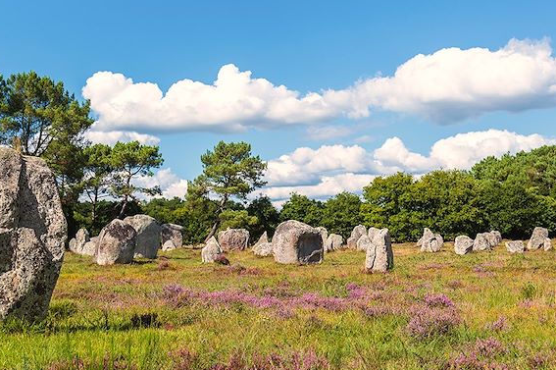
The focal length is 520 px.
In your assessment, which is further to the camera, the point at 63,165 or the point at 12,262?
the point at 63,165

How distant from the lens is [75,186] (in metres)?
55.0

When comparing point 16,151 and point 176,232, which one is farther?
point 176,232

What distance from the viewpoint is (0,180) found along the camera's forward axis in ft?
34.1

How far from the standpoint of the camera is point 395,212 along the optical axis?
7020 centimetres

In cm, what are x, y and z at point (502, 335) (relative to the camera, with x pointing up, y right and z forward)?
(-279, 419, 969)

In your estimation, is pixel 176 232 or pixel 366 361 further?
pixel 176 232

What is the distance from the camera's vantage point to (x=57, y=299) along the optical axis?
1460 cm

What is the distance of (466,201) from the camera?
69944 mm

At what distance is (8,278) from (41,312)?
96 cm

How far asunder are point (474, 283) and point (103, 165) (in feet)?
155

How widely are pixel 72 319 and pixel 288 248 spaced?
75.5 feet

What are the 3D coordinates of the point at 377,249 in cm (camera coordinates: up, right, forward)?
(-320, 492, 2568)

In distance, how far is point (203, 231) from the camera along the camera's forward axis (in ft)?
219

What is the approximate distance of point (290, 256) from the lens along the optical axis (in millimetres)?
33371

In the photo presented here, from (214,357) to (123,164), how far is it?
53508 millimetres

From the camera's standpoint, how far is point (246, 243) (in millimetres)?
55129

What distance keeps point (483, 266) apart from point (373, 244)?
6157mm

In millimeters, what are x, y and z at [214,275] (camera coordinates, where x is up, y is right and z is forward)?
(-4135, -2923, 24011)

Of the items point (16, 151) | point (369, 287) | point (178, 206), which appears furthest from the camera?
point (178, 206)

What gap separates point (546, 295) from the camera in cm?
1459

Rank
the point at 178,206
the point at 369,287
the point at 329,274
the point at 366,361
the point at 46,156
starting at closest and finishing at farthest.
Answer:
the point at 366,361 < the point at 369,287 < the point at 329,274 < the point at 46,156 < the point at 178,206

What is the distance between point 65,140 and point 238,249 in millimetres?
21268
